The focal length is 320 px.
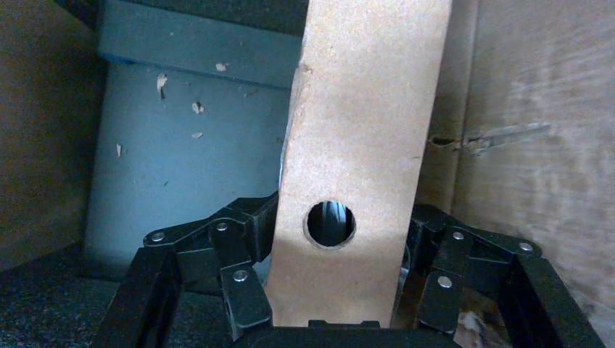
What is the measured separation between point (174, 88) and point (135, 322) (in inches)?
8.22

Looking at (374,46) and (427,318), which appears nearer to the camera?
(427,318)

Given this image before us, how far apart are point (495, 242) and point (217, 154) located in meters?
0.205

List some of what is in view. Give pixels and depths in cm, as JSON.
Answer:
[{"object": "box", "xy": [356, 181], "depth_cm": 11.7}]

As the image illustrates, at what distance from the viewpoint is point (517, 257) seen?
9.8 cm

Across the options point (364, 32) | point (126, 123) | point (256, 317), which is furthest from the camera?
point (126, 123)

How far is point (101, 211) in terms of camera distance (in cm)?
25.6

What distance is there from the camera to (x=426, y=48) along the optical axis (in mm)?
113

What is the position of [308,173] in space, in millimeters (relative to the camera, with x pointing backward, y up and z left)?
(-118, 1, 0)

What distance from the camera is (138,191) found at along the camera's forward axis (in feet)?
0.836

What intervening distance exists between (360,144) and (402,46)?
38 millimetres

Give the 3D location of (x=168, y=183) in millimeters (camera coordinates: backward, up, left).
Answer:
(-254, -4, 114)

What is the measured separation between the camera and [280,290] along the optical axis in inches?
4.74

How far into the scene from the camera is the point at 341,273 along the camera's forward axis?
0.119 metres

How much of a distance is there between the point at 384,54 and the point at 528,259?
0.083 m

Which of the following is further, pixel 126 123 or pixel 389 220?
pixel 126 123

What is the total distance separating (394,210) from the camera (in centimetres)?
11.7

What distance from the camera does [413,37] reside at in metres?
0.113
